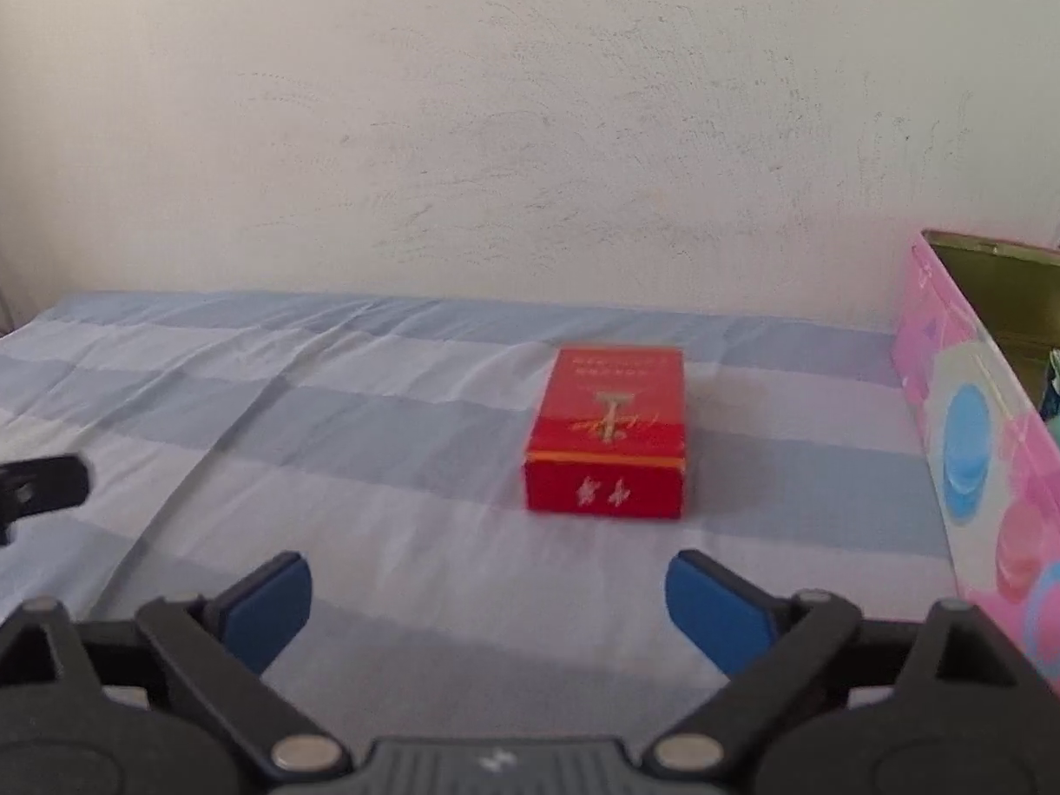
Grasp planning: width of the red box? Answer: ~5.3 cm
I'd like the distance from the camera to the striped bed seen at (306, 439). Answer: ~27.5 cm
Which is further into the scene, the red box or the pink bin? Answer: the red box
how far apart the red box seen at (605, 432) and the pink bin seen at (1003, 507) Answer: ~13.5 cm
